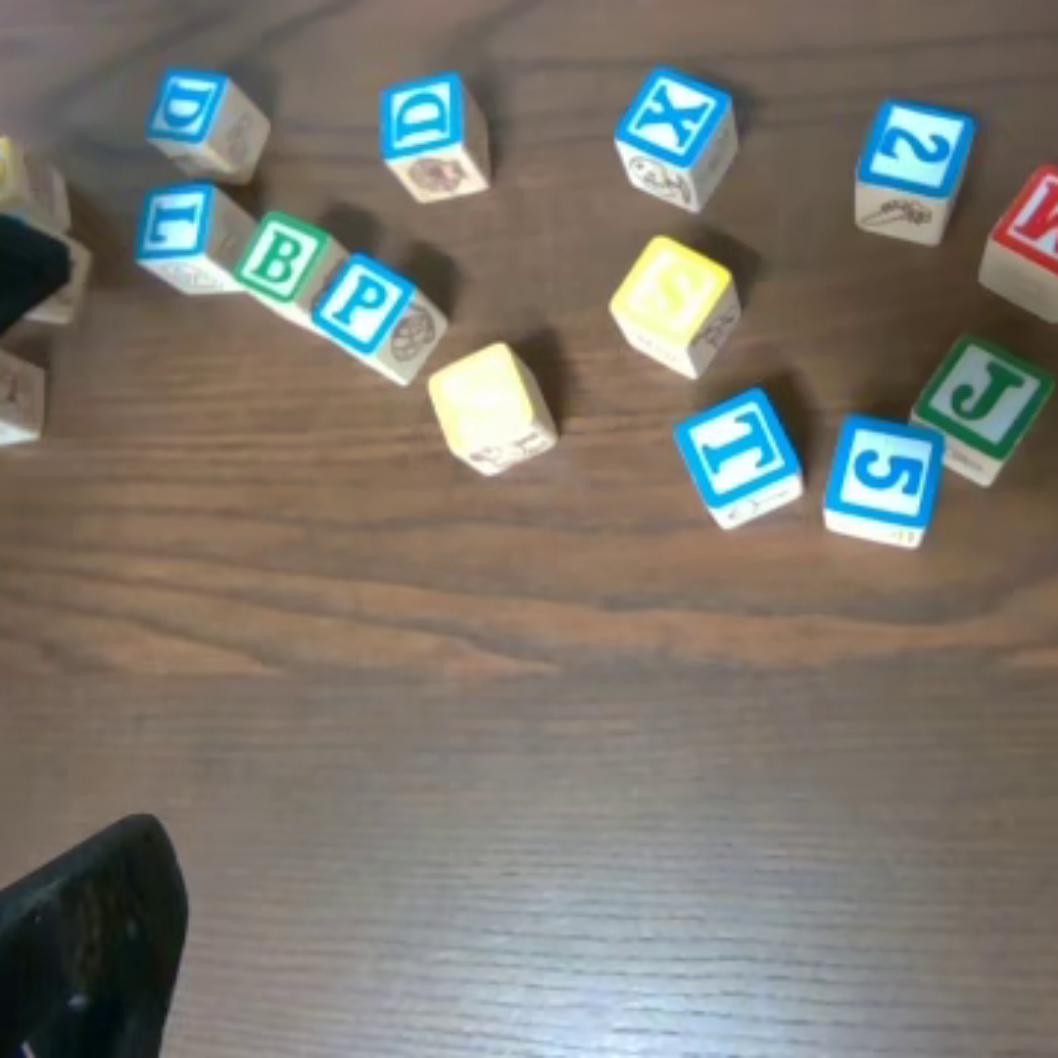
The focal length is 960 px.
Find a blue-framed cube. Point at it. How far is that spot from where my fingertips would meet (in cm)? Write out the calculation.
Where the fingertips would meet: pixel (626, 874), depth ≈ 9.5 cm
Blue-framed cube: pixel (733, 439), depth ≈ 28.9 cm
Forward = object depth - fingertip depth = 28.9 - 9.5 = 19.4 cm
Right of the fingertips ≈ 3.2 cm
Down from the fingertips ≈ -6.0 cm
Distance = √(forward² + right² + down²) = √(19.4² + 3.2² + (-6.0)²) = 20.6 cm
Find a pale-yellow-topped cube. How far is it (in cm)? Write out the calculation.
Position in the image: (483, 392)
Edges: (445, 431), (538, 389)
Size in pixels = √((538 - 445)² + (431 - 389)²) = 102 px
Real size ≈ 3.4 cm
Distance from the camera = focal length · real size / size in pixels = 960 · 3.4 / 102 = 32.0 cm
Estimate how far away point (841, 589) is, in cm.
30.3
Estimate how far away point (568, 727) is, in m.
0.313
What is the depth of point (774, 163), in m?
0.339
